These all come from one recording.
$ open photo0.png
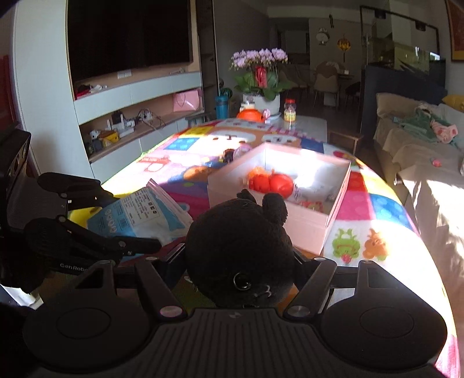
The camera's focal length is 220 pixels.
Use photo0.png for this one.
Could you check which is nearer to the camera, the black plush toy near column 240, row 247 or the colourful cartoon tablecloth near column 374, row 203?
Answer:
The black plush toy.
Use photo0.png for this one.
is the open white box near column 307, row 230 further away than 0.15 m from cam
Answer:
Yes.
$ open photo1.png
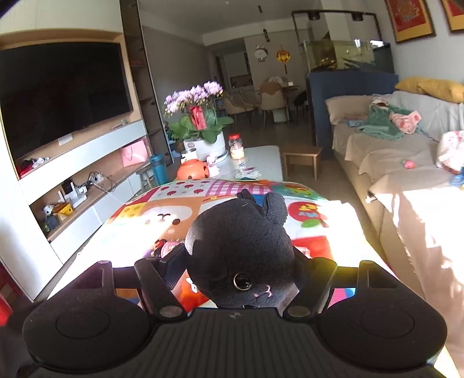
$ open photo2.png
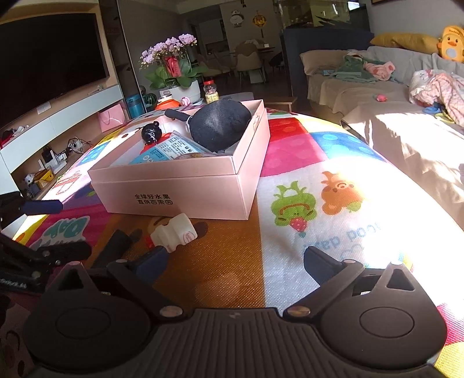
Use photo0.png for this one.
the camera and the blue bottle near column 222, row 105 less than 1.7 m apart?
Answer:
Yes.
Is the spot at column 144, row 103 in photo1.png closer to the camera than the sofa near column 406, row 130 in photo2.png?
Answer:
No.
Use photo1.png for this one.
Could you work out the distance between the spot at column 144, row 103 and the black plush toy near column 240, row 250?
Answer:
2.85 m.
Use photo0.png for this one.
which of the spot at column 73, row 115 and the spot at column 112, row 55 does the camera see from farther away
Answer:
The spot at column 112, row 55.
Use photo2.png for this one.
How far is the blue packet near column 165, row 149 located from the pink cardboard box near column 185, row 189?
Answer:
0.09 m.
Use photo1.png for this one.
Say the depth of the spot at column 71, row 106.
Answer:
1.42 m.
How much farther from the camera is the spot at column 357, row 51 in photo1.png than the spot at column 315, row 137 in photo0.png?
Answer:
0.55 m.
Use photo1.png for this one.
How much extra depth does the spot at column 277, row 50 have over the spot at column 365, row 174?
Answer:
3.43 m.
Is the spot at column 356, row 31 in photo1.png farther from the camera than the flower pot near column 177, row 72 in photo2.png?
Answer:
Yes.
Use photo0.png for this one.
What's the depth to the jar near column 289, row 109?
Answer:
1.28 m.
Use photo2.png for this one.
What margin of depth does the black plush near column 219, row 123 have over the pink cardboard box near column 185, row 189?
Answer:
0.08 m.
